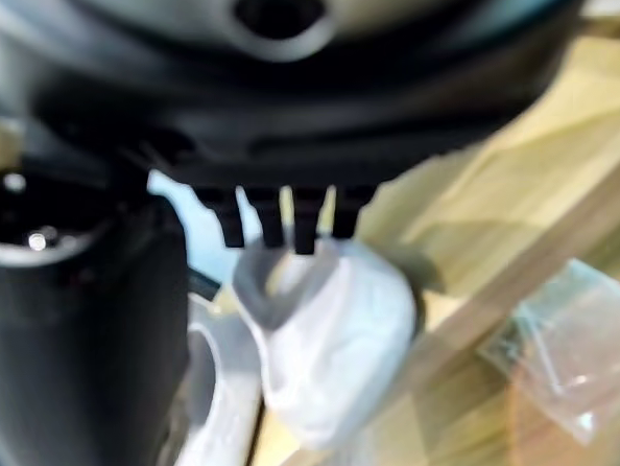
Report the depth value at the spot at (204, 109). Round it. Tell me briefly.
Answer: Roughly 0.05 m from the viewpoint.
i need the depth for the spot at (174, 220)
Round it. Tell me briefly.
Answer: Roughly 0.07 m from the viewpoint.
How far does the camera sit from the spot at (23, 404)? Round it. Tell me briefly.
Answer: Somewhere near 0.06 m.
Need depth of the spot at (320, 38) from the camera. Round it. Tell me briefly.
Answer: Close to 0.04 m.
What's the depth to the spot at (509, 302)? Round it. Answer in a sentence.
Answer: It's 0.11 m away.
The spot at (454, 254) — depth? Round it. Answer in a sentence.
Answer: It's roughly 0.12 m from the lens.
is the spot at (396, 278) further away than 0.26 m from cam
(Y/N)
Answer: N
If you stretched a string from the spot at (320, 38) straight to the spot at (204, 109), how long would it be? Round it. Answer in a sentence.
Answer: It's about 0.02 m.
